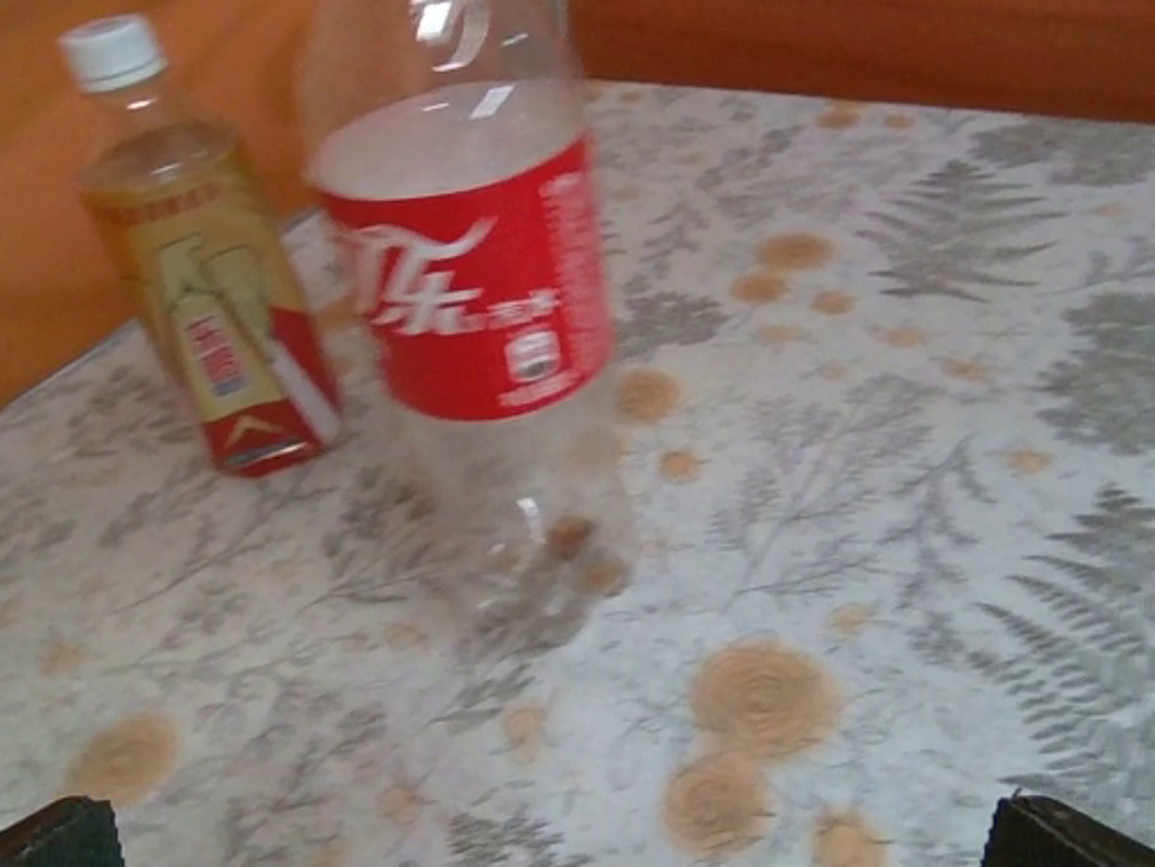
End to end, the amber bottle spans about 7.2 inches.
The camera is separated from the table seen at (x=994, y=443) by 14.0 inches.
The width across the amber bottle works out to 2.4 inches.
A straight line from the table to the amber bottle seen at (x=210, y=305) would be 12.5 inches long.
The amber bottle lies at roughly 14.2 inches from the camera.
